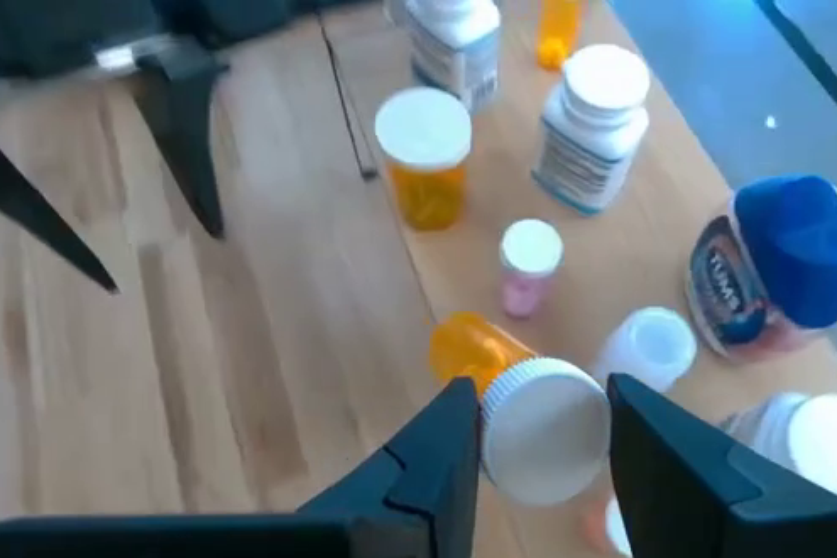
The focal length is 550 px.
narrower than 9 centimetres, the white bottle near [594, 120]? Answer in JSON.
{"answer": true}
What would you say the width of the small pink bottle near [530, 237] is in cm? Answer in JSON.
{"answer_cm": 2.3}
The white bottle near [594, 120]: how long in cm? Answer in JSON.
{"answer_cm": 8.6}
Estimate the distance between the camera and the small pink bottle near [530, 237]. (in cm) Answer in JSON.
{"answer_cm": 24.1}
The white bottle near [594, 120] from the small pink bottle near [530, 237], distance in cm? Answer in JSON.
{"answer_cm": 6.7}
